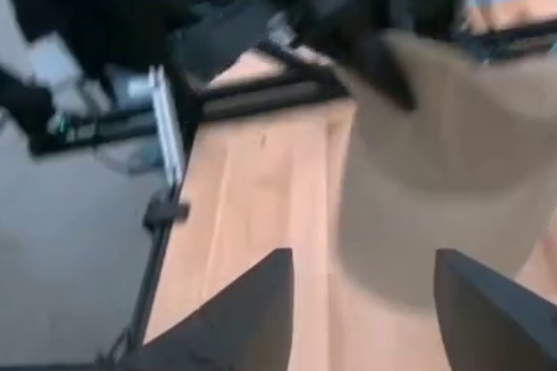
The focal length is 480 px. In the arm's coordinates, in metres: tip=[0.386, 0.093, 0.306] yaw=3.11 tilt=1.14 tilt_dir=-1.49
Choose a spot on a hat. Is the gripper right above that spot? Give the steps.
Hat: at (459, 173)
Going straight down, the gripper lands: below the picture
Error right in the picture ≈ 0.041 m
Error up in the picture ≈ 0.135 m
Picture right, in the arm's axes = (cos(yaw), sin(yaw)) = (cos(3.11), sin(3.11)) = (-1.000, 0.032)
Picture up, in the arm's axes = (-sin(yaw), cos(yaw)) = (-0.032, -1.000)
Move = error right × picture right + error up × picture up = 0.041 × (-1.000, 0.032) + 0.135 × (-0.032, -1.000) = (-0.045, -0.134) m
Target = tip + move = (0.386, 0.093) + (-0.045, -0.134) = (0.341, -0.041) m
Length of the move = √((-0.045)² + (-0.134)²) = 0.141 m
Lined up (within 0.02 m)? 0.141 ≥ 0.02, so no
